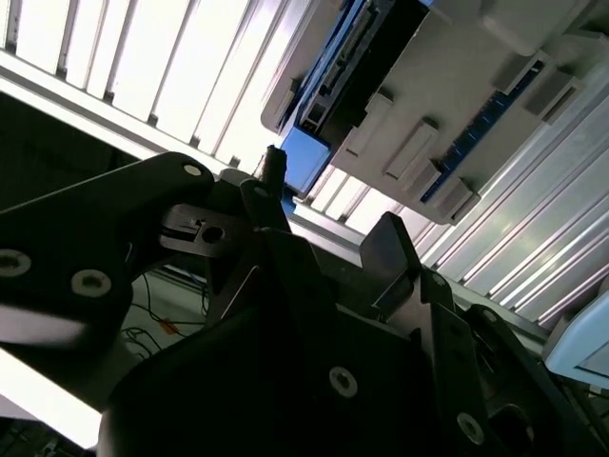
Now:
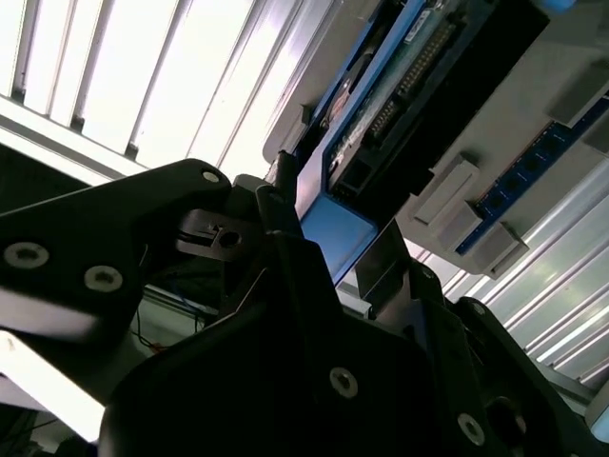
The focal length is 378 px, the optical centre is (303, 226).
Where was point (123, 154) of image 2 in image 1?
[146, 122]
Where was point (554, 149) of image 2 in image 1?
[495, 113]
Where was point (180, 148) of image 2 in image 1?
[193, 116]
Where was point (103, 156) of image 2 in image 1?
[129, 123]
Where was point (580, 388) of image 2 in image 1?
[538, 330]
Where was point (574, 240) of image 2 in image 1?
[524, 194]
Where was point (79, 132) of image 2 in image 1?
[110, 104]
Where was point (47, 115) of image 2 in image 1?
[84, 89]
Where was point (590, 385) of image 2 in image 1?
[546, 326]
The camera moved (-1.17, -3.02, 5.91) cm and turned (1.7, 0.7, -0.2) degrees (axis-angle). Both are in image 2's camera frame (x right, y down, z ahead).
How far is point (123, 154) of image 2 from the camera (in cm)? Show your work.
In image 1: (146, 122)
Lens distortion: small
Corrected for the turn = (146, 122) rotated by (-1.7, -0.7, 0.2) degrees = (142, 133)
Parallax in y = 133 - 154 = -21 px
Pixels from centre = 133 - 226 = -93 px
Depth = (focal length * move down - pixels from centre * move ahead) / parallax = (378 * (-3.02) - (-93) * 5.91) / (-21) = (-1141.56 - (-549.63)) / (-21) = -591.93 / (-21) = 28.2 cm
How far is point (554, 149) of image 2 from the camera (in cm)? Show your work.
In image 1: (495, 113)
Lens distortion: small
Corrected for the turn = (495, 113) rotated by (-1.7, -0.7, 0.2) degrees = (488, 126)
Parallax in x = 488 - 554 = -66 px
Pixels from centre = 488 - 303 = 185 px
Depth = (focal length * move right - pixels from centre * move ahead) / parallax = (378 * (-1.17) - 185 * 5.91) / (-66) = (-442.26 - 1093.35) / (-66) = -1535.61 / (-66) = 23.3 cm
